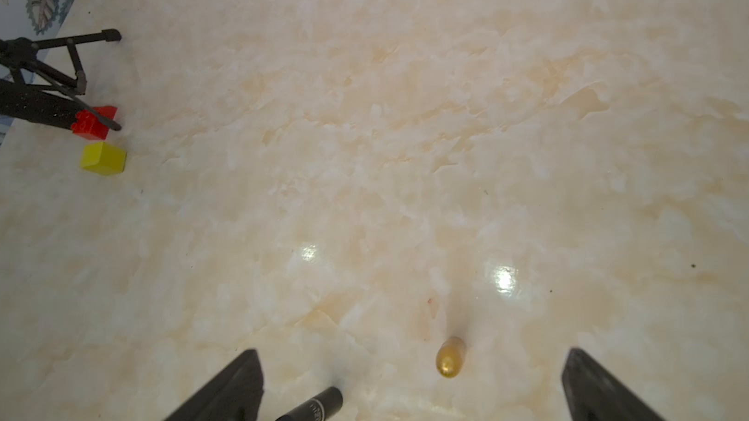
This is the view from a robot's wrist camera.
[INFO] the black lipstick L/R: left
[INFO] Aim at the black lipstick image vertical direction: down
